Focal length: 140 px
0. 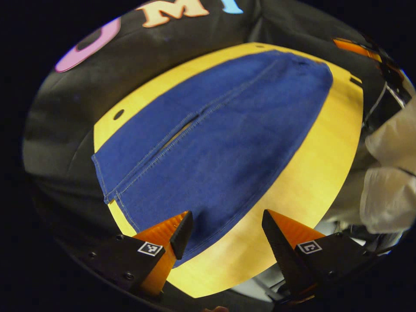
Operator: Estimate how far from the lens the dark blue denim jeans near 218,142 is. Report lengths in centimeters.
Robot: The camera is 21.5cm from the dark blue denim jeans near 218,142.
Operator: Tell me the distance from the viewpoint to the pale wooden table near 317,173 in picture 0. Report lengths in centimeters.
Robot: Approximately 14.9cm.
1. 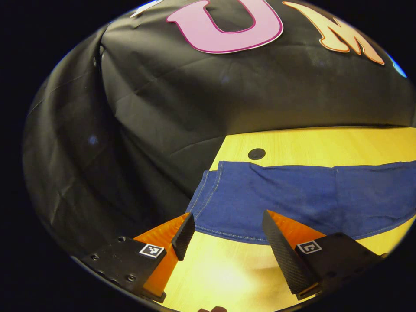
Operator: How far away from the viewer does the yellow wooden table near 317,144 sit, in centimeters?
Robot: 32.3cm or so.
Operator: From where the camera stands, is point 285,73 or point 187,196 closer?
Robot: It's point 285,73.
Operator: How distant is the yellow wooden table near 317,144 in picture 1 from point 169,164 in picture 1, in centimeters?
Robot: It's about 69.3cm.
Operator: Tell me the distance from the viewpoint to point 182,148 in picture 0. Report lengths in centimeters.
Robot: 22.7cm or so.
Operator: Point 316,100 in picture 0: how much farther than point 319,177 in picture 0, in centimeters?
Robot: Just about 7.2cm.
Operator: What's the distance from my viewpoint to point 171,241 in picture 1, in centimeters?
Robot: Point 171,241 in picture 1 sits about 8.5cm away.
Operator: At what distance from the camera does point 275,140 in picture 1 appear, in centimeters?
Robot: Roughly 41.9cm from the viewpoint.
